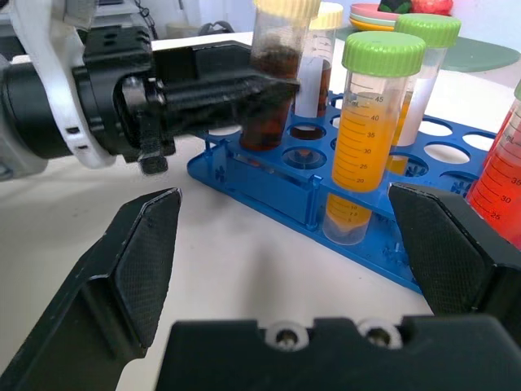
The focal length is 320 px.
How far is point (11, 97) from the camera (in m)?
0.138
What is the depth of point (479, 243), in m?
0.064
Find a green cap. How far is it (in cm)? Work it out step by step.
Location: (373, 53)
Edges: (344, 50), (422, 58)
Size in the image = sqrt((422 - 344)^2 + (58 - 50)^2) = 78 px
Real size ≈ 3.3 cm
Depth = focal length * real size / size in the image = 320 * 3.3 / 78 = 13.5 cm
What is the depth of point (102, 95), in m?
0.136
